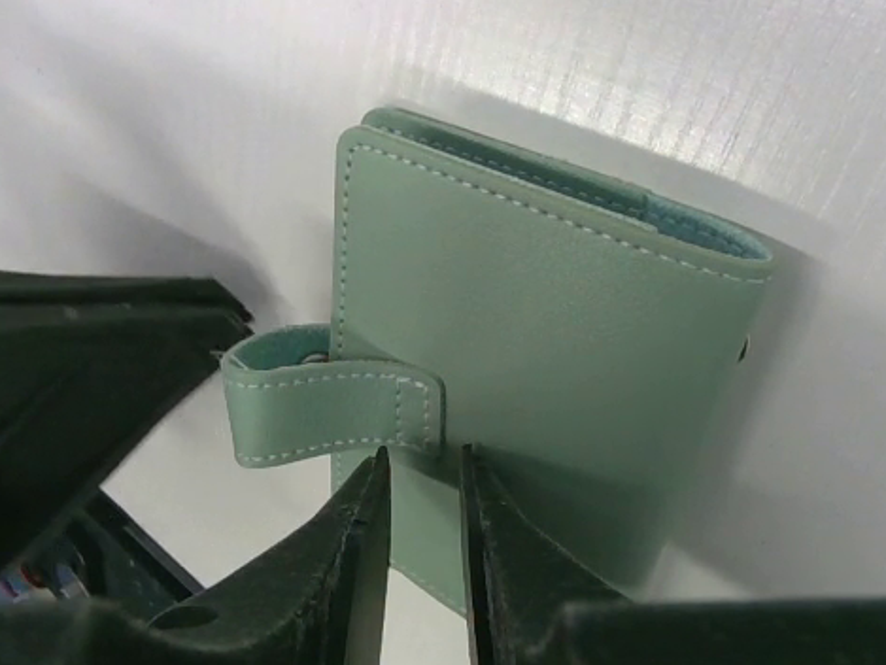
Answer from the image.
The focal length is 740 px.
Give the lateral move that would center the gripper on the strap. Left 26 mm.
Tell me the along-axis distance from the gripper's tips to the strap. 7 mm.
If the jaws kept going straight ahead, would they pass within 30 mm of the green wallet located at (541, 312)? Reply YES or NO. NO.
